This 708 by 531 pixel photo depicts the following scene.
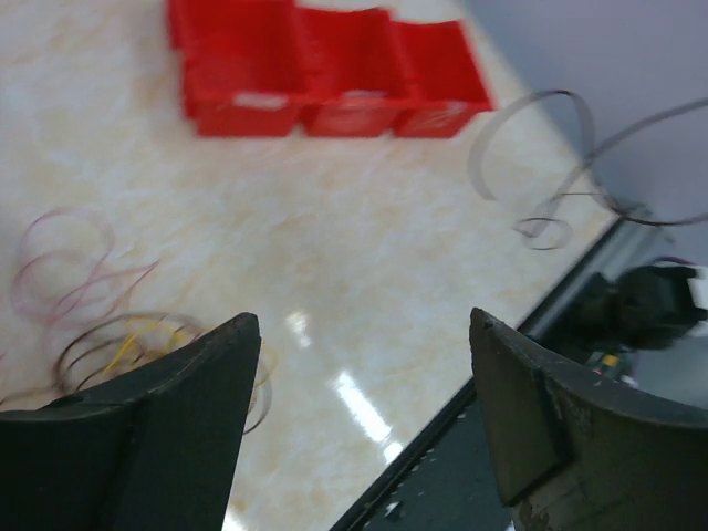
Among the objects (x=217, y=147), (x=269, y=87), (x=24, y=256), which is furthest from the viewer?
(x=269, y=87)

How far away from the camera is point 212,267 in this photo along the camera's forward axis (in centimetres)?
41.4

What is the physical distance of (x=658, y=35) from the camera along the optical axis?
0.618 m

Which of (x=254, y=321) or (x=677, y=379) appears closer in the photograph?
(x=254, y=321)

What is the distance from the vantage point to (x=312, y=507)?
381mm

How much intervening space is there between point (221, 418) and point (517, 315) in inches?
19.68

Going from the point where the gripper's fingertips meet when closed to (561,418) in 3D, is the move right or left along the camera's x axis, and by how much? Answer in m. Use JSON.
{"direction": "right", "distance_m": 0.036}

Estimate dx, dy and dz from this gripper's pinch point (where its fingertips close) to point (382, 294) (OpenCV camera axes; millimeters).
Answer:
(24, 13, 331)

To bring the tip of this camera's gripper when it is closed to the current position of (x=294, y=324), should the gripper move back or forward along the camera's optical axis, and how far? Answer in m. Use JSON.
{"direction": "forward", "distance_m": 0.280}

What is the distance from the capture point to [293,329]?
16.80 inches

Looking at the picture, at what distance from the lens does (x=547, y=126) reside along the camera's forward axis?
2.336 ft

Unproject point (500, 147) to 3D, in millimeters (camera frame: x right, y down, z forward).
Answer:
(211, -177, 644)

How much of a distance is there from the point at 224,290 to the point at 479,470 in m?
0.322

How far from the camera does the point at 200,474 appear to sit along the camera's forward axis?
97mm

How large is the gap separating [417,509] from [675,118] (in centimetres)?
67.1

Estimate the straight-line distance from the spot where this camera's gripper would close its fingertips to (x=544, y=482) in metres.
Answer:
0.077

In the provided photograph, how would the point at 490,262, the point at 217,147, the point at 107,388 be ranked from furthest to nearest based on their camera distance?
the point at 490,262, the point at 217,147, the point at 107,388

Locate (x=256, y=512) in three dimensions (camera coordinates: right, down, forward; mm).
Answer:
(-88, 208, 362)

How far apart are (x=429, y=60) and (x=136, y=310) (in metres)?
0.506

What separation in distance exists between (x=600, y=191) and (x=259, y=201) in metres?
0.570

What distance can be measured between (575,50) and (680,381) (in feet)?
1.777

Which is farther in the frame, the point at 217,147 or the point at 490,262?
the point at 490,262

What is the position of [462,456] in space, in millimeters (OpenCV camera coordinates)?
(109, 200, 452)

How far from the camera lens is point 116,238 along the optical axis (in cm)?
38.7

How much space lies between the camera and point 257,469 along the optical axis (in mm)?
373

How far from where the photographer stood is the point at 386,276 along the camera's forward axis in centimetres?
49.0

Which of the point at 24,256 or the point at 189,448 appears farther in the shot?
the point at 24,256
